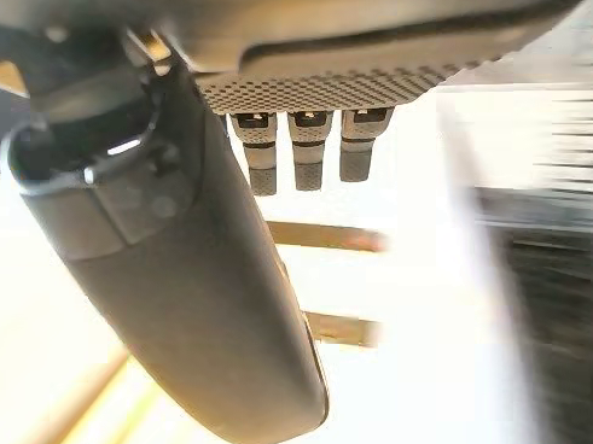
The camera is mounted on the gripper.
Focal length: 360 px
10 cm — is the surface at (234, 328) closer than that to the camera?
Yes
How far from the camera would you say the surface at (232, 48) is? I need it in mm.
60 mm
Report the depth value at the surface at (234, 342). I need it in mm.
78 mm
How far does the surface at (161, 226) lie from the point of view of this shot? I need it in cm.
6.3 cm
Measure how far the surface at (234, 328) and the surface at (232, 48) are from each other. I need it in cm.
5.3 cm
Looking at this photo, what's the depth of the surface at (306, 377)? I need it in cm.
9.6 cm
